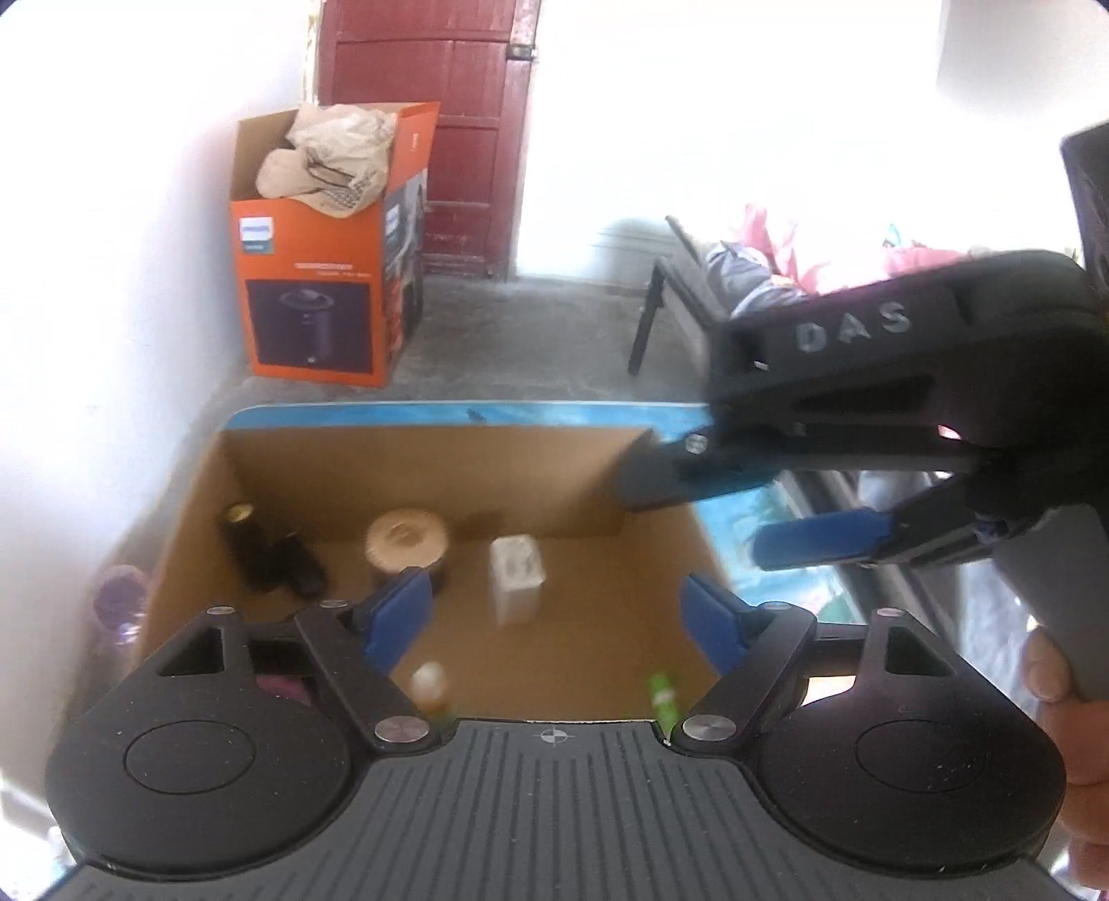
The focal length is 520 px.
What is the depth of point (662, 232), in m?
1.781
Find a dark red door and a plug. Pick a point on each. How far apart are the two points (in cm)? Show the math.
Dark red door: pixel (471, 162), depth ≈ 156.4 cm
Plug: pixel (516, 579), depth ≈ 31.4 cm
Offset across the image ≈ 117.3 cm
Depth offset = 156.4 − 31.4 = 125.0 cm
Distance = √(offset across the image² + depth offset²) = √(117.3² + 125.0²) = 171.4 cm
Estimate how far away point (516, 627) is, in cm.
34.0
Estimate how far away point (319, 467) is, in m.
0.319
